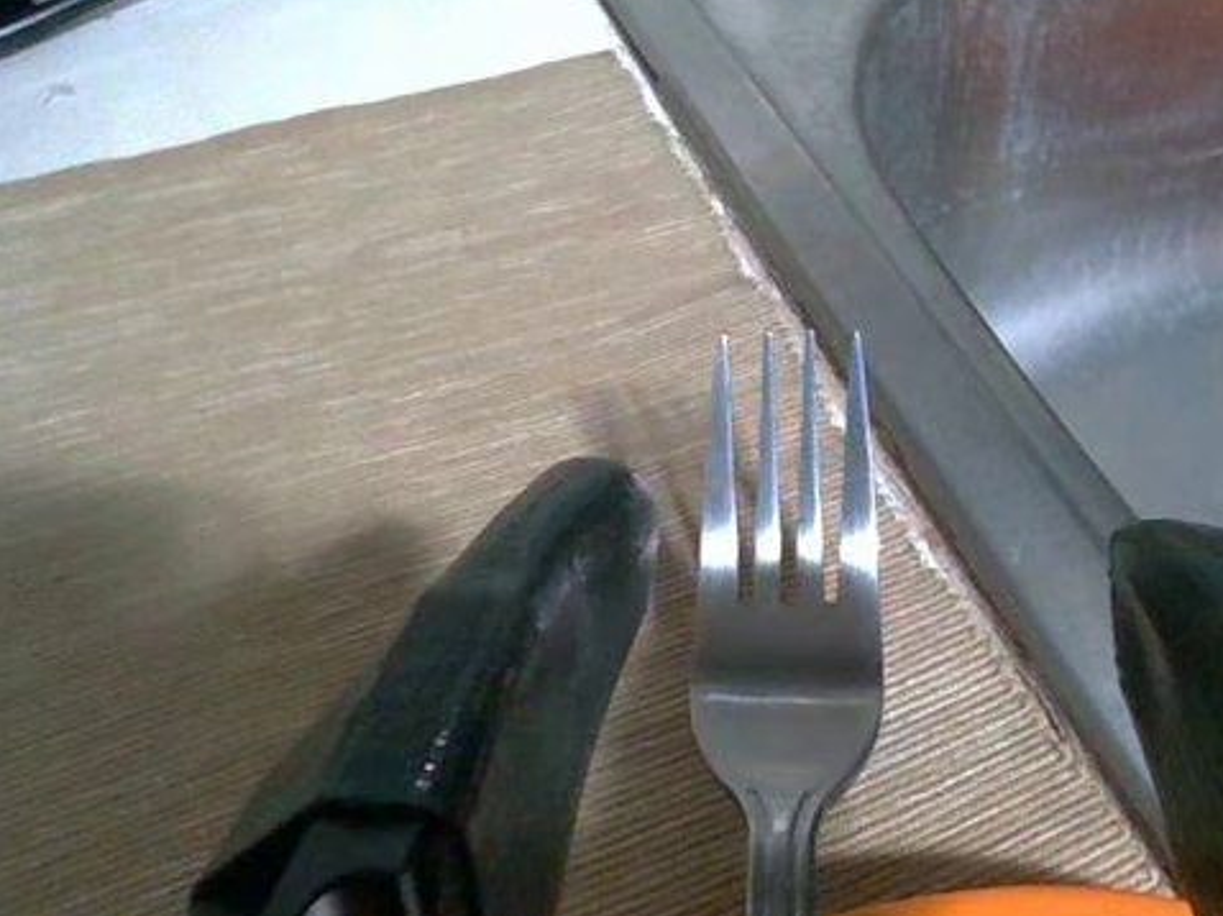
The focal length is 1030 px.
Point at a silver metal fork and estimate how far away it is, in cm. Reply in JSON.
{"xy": [781, 617], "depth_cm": 14.7}
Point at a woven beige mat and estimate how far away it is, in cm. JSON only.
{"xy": [259, 308], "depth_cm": 21.0}
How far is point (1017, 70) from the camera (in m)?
0.348
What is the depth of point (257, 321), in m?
0.208
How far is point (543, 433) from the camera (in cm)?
18.7
